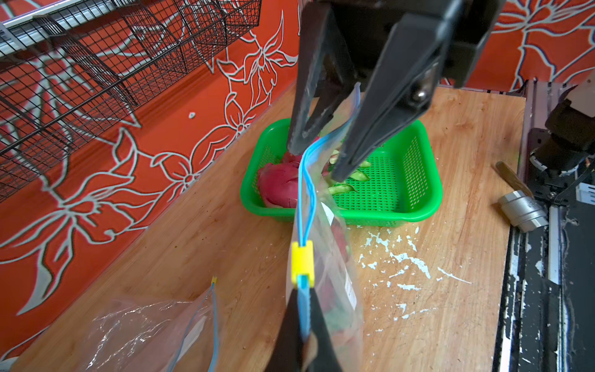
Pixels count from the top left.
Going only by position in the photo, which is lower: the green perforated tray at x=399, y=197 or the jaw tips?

the jaw tips

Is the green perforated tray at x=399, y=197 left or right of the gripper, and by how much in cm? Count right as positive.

21.6

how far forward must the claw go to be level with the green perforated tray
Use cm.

33.0

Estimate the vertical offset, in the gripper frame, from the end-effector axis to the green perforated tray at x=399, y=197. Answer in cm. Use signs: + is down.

15.0

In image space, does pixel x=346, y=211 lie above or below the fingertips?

above

